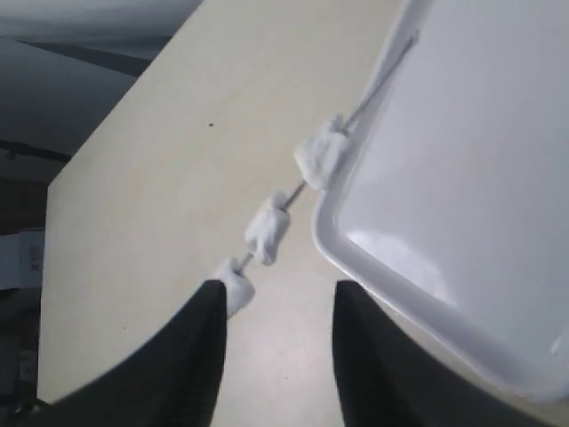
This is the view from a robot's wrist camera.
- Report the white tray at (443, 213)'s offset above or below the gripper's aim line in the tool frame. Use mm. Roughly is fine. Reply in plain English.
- It's 33 mm down in the gripper's frame.
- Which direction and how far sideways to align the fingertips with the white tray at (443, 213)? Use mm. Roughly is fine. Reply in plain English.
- Close to 100 mm right.
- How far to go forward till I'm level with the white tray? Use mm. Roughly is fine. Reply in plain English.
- Approx. 145 mm.
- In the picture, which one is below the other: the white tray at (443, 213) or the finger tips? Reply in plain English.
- The finger tips appear below the white tray at (443, 213) in the picture.
